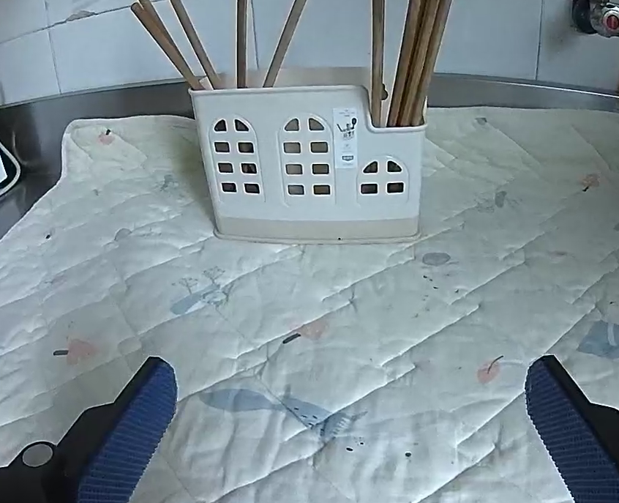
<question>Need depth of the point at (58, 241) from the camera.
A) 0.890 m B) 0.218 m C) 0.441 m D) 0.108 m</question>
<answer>C) 0.441 m</answer>
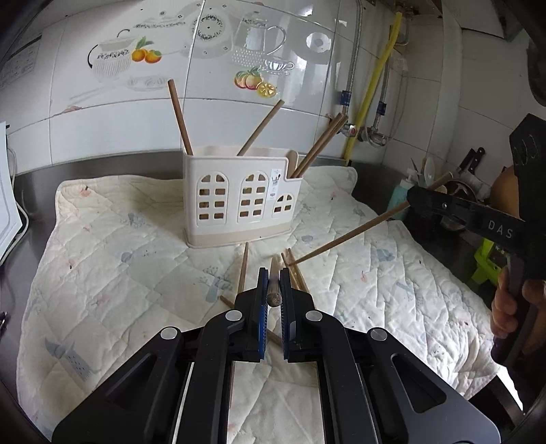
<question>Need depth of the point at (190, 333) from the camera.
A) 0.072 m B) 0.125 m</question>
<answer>A) 0.072 m</answer>
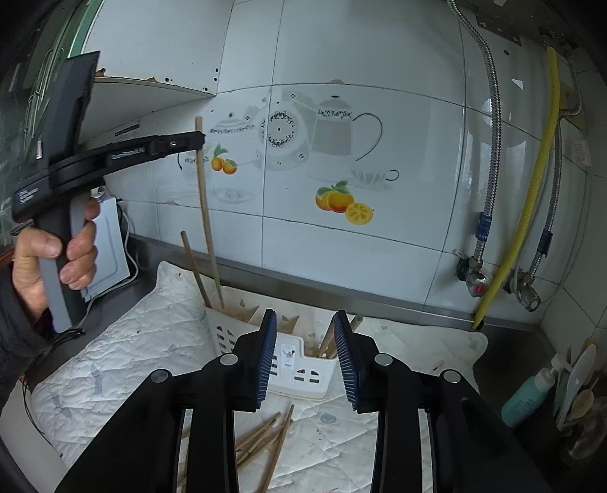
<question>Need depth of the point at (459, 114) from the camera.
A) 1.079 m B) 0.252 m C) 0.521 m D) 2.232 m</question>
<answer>B) 0.252 m</answer>
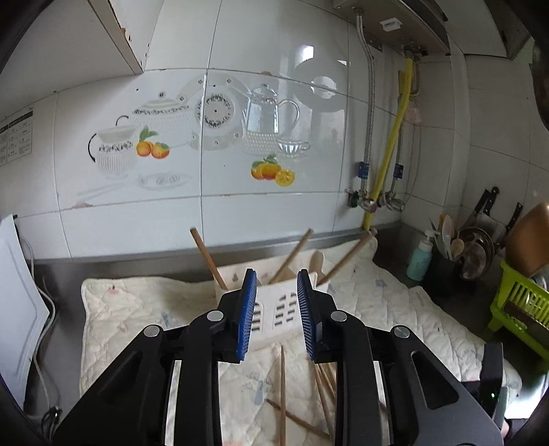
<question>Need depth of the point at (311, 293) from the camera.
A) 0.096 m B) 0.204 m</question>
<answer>A) 0.096 m</answer>
